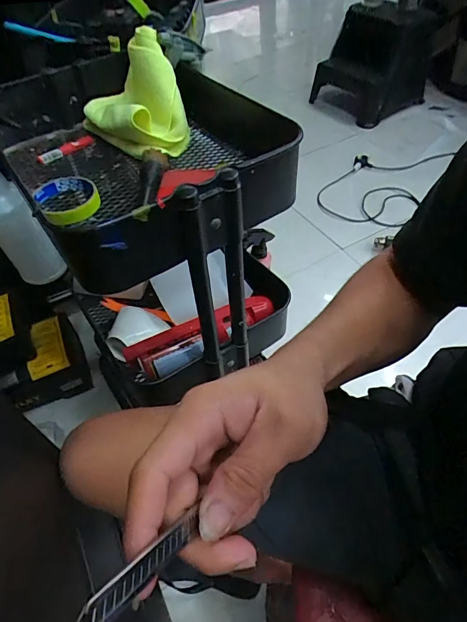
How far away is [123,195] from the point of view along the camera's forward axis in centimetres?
54.6

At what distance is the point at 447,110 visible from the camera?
1788mm

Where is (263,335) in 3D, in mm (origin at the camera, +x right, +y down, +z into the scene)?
(49, 40, 660)

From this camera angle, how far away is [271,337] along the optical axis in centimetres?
68.2

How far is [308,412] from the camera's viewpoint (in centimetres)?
21.8

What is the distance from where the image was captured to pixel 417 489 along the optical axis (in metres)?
0.420

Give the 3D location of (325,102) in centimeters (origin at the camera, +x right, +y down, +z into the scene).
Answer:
(44.5, -101.0, 195.6)

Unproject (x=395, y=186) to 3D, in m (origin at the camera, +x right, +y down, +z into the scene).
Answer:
(0.655, -0.500, 1.624)

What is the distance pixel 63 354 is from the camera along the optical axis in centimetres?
107.4

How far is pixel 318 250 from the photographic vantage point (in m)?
1.393

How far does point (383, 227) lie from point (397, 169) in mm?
388

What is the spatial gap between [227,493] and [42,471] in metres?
0.378

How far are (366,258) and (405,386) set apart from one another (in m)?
1.086

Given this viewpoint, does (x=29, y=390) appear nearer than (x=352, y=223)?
Yes

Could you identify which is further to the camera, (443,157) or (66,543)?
(443,157)

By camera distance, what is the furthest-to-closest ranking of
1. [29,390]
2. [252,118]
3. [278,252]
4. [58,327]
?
[278,252] > [58,327] > [29,390] > [252,118]

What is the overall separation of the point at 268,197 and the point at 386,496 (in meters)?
0.353

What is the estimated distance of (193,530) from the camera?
0.189 m

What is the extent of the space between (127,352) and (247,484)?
1.551ft

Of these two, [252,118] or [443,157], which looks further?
[443,157]

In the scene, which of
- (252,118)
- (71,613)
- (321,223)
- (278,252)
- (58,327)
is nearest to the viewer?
(71,613)

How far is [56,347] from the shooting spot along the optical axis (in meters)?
1.079

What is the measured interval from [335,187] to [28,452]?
1485 millimetres
